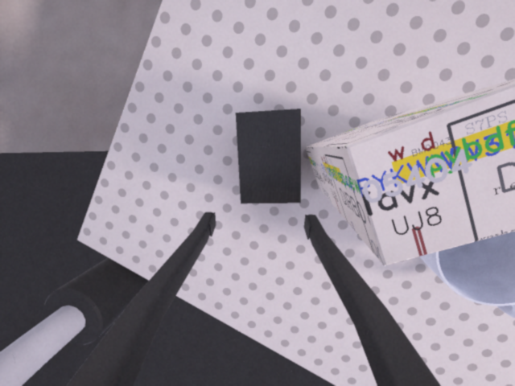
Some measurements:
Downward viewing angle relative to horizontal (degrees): 77
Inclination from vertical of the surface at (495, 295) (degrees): 3
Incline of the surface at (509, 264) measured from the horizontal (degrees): 84
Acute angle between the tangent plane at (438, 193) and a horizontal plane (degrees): 0
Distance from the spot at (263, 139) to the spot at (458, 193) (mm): 145
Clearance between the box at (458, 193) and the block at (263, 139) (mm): 8
